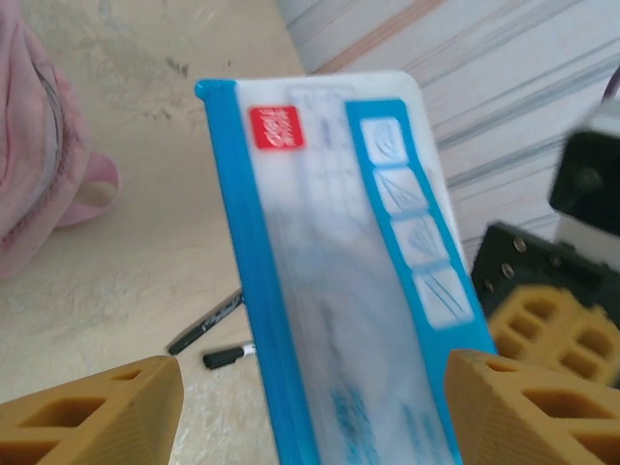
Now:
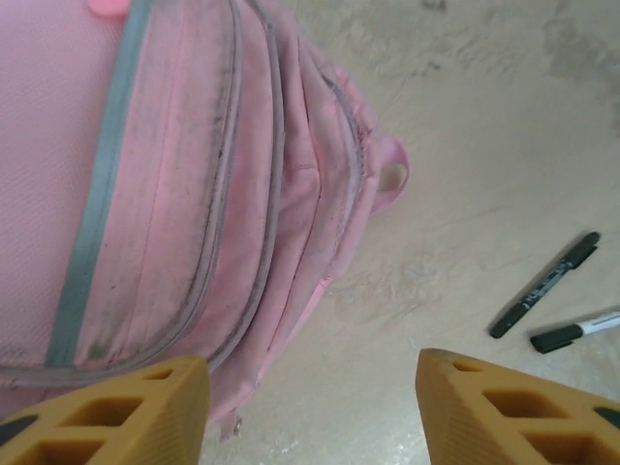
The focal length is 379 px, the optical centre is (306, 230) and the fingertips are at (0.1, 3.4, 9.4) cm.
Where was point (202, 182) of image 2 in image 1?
out of view
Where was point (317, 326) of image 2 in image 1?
out of view
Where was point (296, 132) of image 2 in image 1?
out of view
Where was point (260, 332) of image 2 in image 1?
out of view
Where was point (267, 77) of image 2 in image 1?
out of view
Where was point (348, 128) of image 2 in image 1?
[53, 126]
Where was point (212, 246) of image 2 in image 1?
out of view
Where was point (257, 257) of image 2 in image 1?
out of view
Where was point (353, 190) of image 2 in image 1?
[42, 184]
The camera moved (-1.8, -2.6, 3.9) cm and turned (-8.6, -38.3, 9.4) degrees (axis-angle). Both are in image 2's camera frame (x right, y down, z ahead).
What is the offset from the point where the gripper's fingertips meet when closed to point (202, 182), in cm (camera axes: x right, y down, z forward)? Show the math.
In image 1: out of view, so can't triangulate
Depth by eye: about 17.2 cm
Right of the camera = (x - centre x) * depth / focal length = (202 - 306) * 17.2 / 379 = -4.7 cm
Down from the camera = (y - centre y) * depth / focal length = (182 - 230) * 17.2 / 379 = -2.2 cm
Offset = (right, down, depth) - fingertips = (-4.7, -2.2, 17.2) - (0.1, 3.4, 9.4) = (-4.8, -5.6, 7.8) cm
Would the fingertips close on that exact spot? no
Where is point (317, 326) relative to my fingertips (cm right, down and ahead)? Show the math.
In image 1: out of view, so can't triangulate
Depth by eye: about 24.8 cm
Right of the camera = (x - centre x) * depth / focal length = (317 - 306) * 24.8 / 379 = 0.7 cm
Down from the camera = (y - centre y) * depth / focal length = (326 - 230) * 24.8 / 379 = 6.3 cm
Offset = (right, down, depth) - fingertips = (0.7, 6.3, 24.8) - (0.1, 3.4, 9.4) = (0.6, 2.9, 15.4) cm
Would the fingertips close on that exact spot? no
